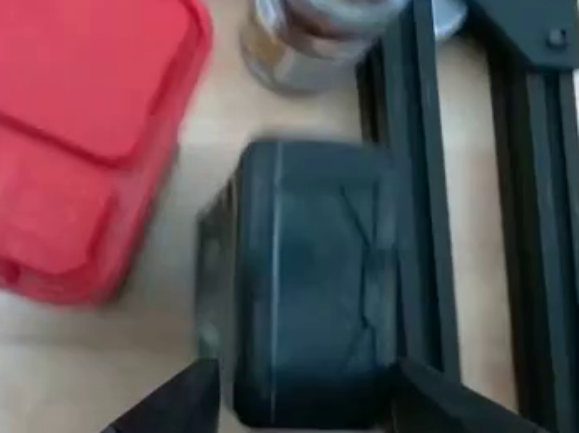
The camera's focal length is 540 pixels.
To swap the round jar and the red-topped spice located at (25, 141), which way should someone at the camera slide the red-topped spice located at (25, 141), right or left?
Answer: right
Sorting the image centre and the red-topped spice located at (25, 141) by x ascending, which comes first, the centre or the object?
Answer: the object
